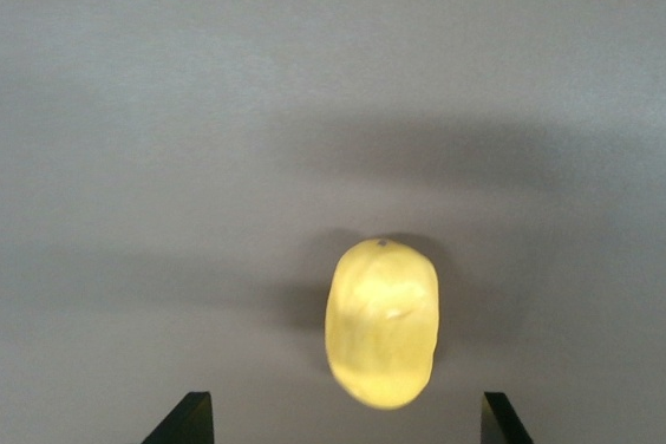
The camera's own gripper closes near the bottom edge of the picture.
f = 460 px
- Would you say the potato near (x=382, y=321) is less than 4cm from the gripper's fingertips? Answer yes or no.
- no
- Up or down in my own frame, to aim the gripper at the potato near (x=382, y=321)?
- up
